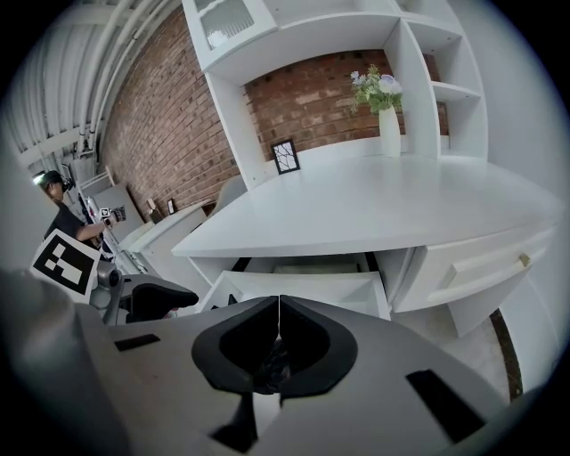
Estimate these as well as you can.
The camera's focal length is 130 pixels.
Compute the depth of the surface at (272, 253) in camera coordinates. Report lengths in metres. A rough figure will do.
Its depth is about 0.14 m.

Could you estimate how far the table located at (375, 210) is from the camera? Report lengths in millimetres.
About 139 mm.

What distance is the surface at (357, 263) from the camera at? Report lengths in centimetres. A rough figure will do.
The surface at (357, 263) sits about 44 cm away.

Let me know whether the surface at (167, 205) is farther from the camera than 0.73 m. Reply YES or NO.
YES

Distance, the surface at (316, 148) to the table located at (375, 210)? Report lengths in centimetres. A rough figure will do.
About 54 cm, straight-line.

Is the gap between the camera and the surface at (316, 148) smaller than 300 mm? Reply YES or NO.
NO

